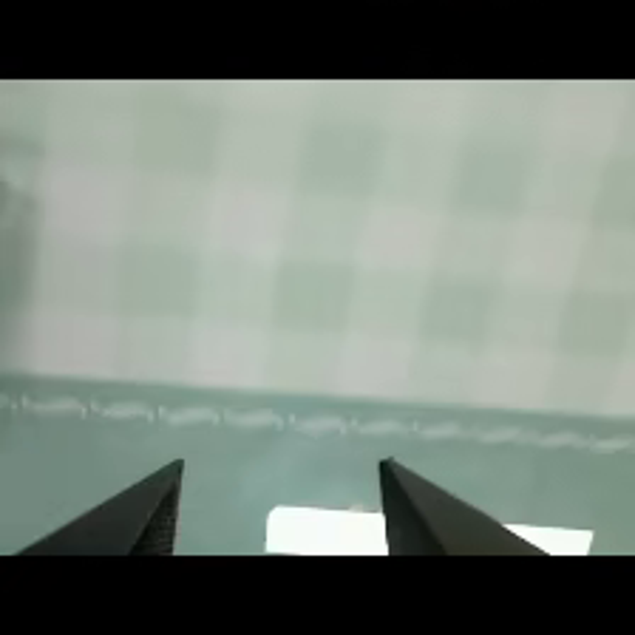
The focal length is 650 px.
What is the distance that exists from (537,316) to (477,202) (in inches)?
2.85

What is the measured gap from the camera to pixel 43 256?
324 mm

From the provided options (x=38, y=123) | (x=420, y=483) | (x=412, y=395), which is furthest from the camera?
(x=412, y=395)

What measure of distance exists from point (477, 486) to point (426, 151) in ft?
0.64

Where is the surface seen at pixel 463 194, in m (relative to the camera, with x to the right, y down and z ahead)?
(0.097, -0.083, 0.339)

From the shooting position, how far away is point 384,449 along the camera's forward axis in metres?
0.38

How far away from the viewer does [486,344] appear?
36.1cm

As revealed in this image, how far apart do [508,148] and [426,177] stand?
0.148 feet

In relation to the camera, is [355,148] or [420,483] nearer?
[420,483]

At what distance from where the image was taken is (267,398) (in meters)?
0.36

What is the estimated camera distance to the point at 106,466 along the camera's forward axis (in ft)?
1.19

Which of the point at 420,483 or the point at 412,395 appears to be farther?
the point at 412,395

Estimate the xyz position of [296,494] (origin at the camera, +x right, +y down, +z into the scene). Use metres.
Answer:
(0.012, 0.082, 0.380)

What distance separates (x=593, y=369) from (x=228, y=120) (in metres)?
0.24

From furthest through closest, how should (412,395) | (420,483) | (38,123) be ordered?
(412,395)
(38,123)
(420,483)

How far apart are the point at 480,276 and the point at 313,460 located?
0.452ft

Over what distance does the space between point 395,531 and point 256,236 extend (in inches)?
7.62

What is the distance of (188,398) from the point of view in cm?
35.4

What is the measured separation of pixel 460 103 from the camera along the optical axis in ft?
1.07

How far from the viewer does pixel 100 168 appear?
0.32 meters

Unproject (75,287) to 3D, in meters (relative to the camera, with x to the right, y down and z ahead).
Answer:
(-0.102, -0.034, 0.330)

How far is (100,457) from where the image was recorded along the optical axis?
0.36 metres
